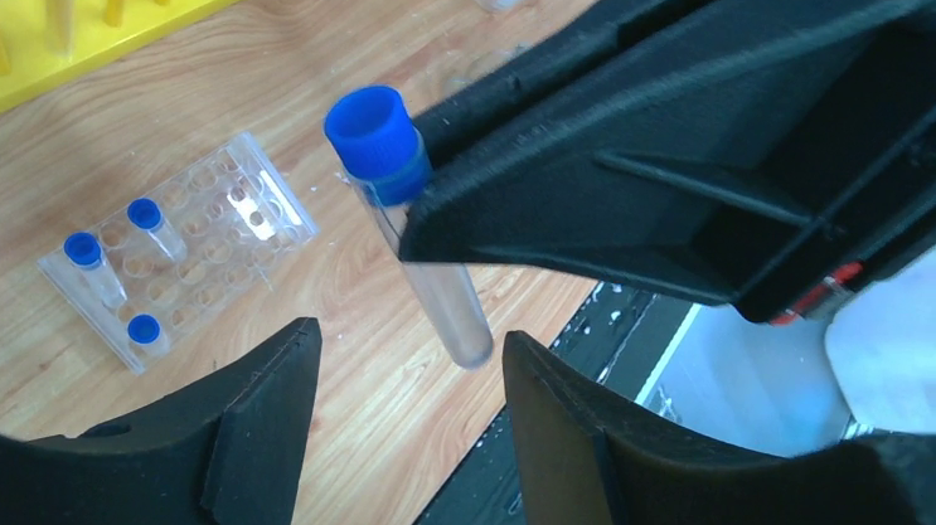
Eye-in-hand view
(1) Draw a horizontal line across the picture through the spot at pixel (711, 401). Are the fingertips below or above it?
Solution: Above
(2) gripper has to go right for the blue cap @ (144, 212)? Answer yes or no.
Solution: No
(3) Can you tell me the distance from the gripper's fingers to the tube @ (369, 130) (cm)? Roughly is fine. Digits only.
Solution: 8
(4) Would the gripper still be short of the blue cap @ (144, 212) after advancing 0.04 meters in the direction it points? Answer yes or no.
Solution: Yes
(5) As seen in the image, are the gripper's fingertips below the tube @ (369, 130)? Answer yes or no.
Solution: Yes
